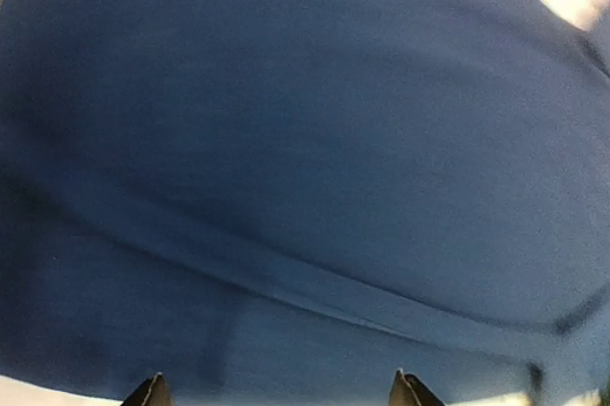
- Lining up with the navy cloth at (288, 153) — what's the left/right and up/down move for the gripper? Roughly is fine. Spell it out.
- four millimetres right; thirty millimetres up
- Project the fingertip-to-navy cloth vector onto the approach axis: how long is it? Roughly is fine. Spell it out.
- one hundred four millimetres
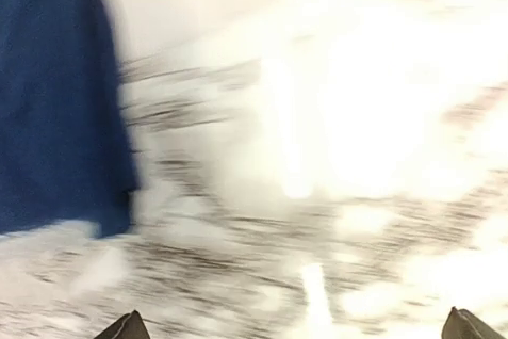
- Lining up with the plain navy-blue cloth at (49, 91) — what's the left/right and up/down move for the gripper? Roughly is fine. Spell it out.
- one hundred twenty-five millimetres left; fifty-one millimetres up
- Project the fingertip-to-plain navy-blue cloth vector onto the approach axis: how long is it? Roughly is fine. Spell it out.
- eighty-nine millimetres
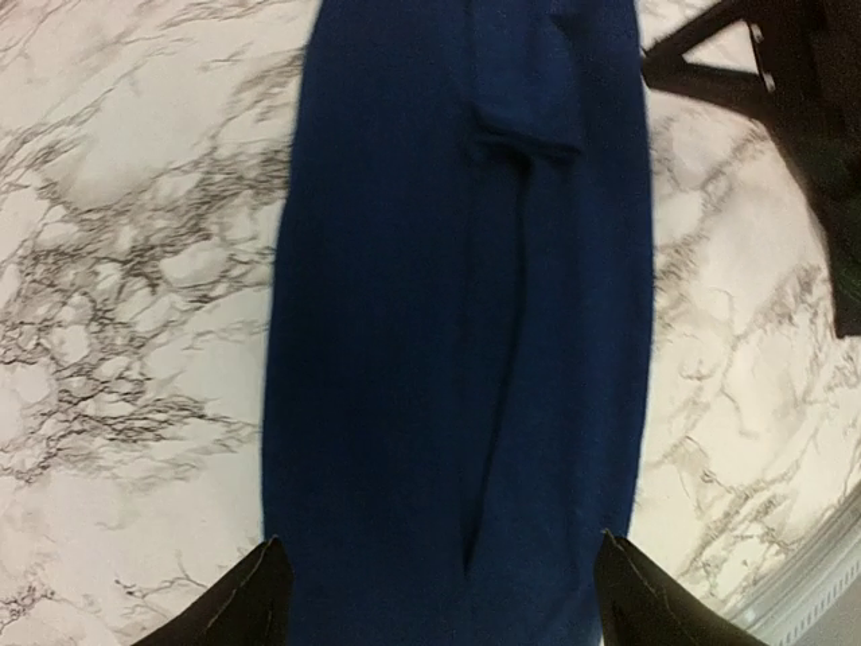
- Project the fingertip-to-navy cloth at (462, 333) vector onto the approach axis: how long is it? Roughly is fine. Spell it out.
- one hundred forty-six millimetres
